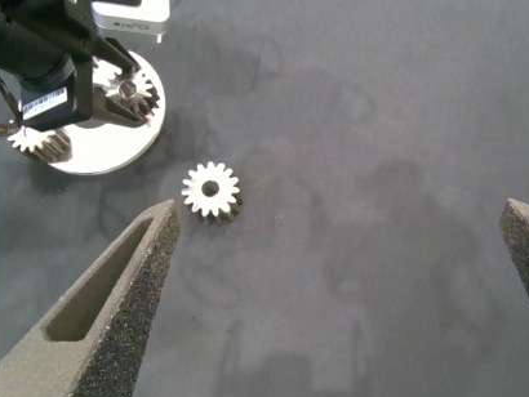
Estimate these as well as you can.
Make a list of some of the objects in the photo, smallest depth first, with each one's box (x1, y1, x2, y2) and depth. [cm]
silver metal gear: [8, 126, 71, 164], 36.9 cm
silver metal gear: [102, 70, 159, 117], 37.6 cm
silver metal gear: [182, 161, 243, 224], 38.7 cm

